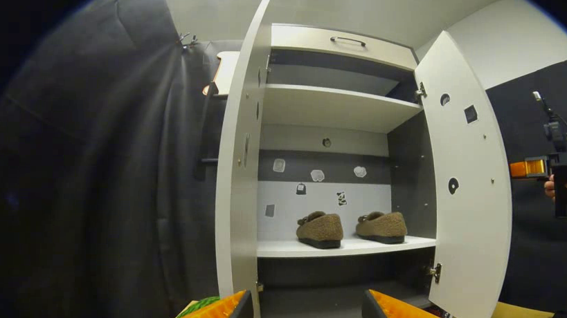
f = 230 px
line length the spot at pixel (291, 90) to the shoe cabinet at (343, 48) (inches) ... 9.7
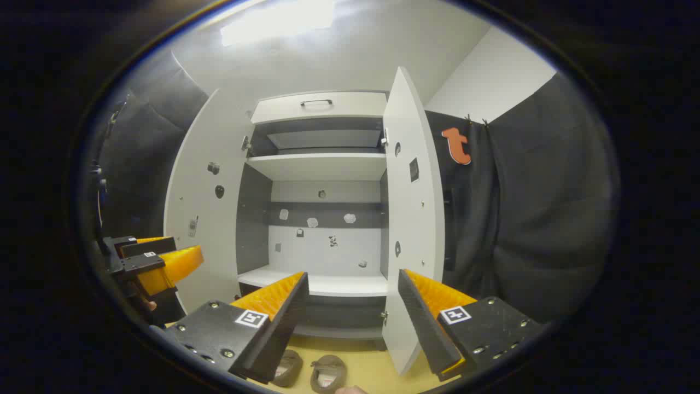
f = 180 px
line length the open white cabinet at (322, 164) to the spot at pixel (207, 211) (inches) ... 16.3
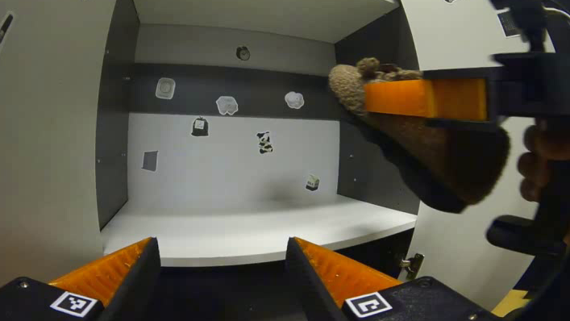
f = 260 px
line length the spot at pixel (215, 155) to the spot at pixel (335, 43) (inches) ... 16.8
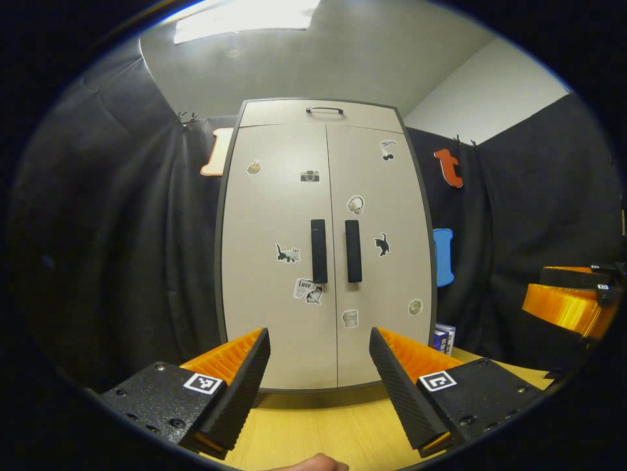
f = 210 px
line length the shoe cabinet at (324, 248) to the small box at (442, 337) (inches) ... 16.0
